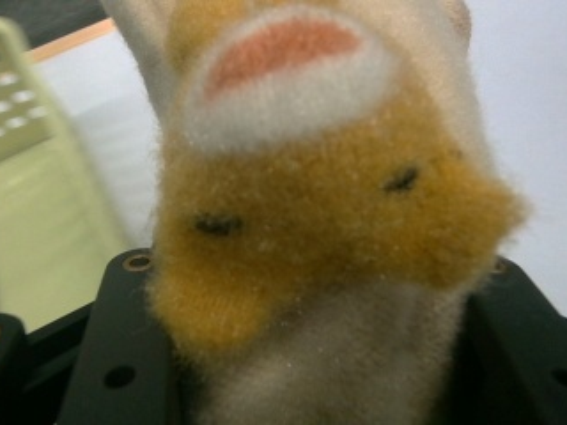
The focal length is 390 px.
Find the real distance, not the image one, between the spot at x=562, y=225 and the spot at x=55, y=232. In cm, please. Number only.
31.6

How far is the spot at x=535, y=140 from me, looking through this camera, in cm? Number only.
26.8

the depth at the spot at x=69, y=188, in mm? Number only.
244

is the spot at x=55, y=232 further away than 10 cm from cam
Yes.

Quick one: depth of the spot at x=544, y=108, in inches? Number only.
11.0

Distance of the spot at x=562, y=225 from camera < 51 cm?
Yes.

